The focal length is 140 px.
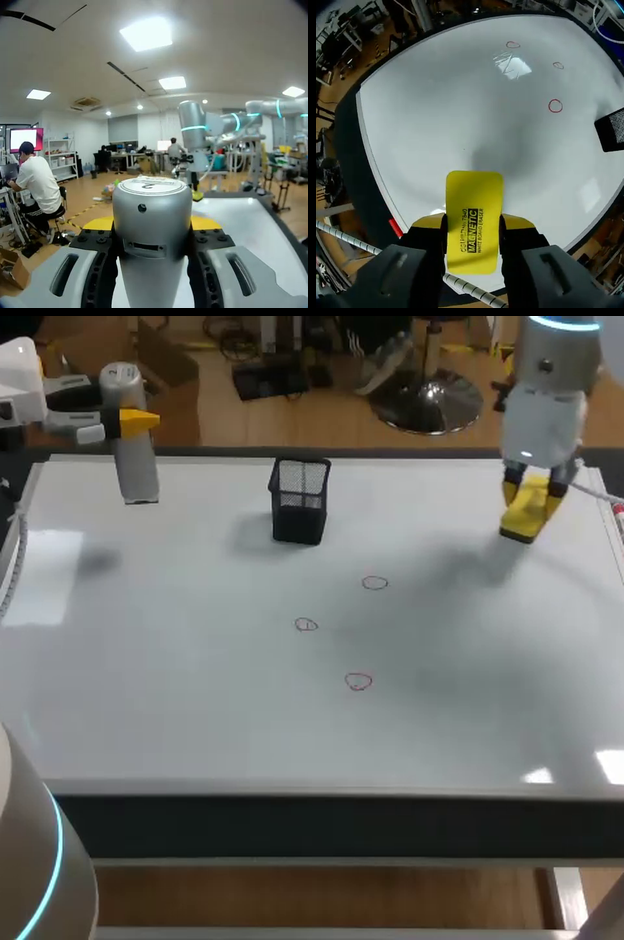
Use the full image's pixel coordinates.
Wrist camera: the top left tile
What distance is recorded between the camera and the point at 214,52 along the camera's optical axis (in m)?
1.686

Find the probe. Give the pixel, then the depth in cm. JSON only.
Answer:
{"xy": [151, 218], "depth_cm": 6.7}

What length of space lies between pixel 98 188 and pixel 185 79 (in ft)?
11.644

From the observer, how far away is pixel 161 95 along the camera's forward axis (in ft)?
12.755

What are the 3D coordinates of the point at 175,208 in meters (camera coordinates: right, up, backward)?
(0.012, -0.030, -0.070)

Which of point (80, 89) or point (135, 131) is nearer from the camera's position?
point (80, 89)

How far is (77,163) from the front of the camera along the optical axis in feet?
14.931

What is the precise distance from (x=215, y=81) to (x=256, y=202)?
3208 millimetres

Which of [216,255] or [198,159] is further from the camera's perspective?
[198,159]

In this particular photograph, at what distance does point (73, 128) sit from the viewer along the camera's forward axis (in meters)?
4.497

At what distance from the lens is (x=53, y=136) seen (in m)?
3.742

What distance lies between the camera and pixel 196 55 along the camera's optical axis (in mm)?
1856

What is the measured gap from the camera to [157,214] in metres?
0.067

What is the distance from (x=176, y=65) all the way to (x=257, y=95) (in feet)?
9.645

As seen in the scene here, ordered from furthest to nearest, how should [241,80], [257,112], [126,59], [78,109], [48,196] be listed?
[78,109] → [241,80] → [126,59] → [48,196] → [257,112]

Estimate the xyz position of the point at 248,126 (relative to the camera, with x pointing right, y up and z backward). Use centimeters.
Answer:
(52.5, 16.1, -61.3)

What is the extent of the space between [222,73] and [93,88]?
3.095 meters

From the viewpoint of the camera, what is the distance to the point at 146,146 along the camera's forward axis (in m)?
5.342
